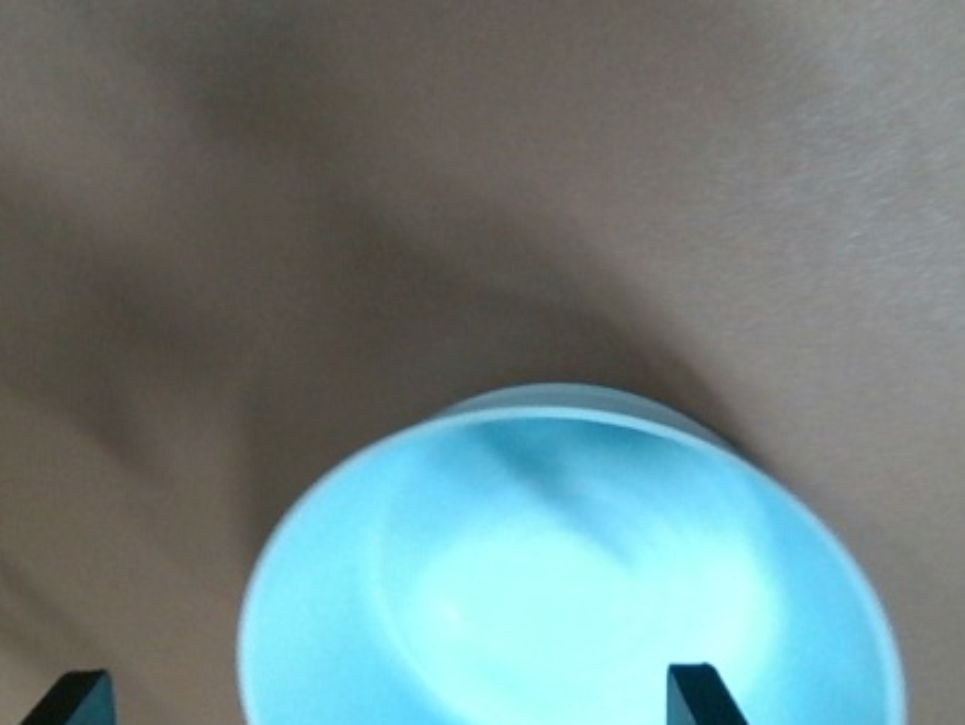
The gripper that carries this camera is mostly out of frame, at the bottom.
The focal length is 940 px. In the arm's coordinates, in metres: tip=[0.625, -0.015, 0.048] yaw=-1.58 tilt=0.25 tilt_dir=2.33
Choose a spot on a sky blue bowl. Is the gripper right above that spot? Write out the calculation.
Sky blue bowl: at (478, 597)
Spot straight below the gripper: (439, 568)
Offset right in the picture ≈ 0.008 m
Offset up in the picture ≈ -0.006 m
Picture right, in the arm's axes = (cos(yaw), sin(yaw)) = (cos(-1.58), sin(-1.58)) = (-0.009, -1.000)
Picture up, in the arm's axes = (-sin(yaw), cos(yaw)) = (1.000, -0.009)
Move = offset right * picture right + offset up * picture up = 0.008 * (-0.009, -1.000) + (-0.006) * (1.000, -0.009) = (-0.006, -0.008) m
Target = tip + move = (0.625, -0.015) + (-0.006, -0.008) = (0.619, -0.023) m
Length of the move = sqrt((-0.006)^2 + (-0.008)^2) = 0.010 m
Lined up (within 0.02 m)? 0.010 < 0.02, so yes
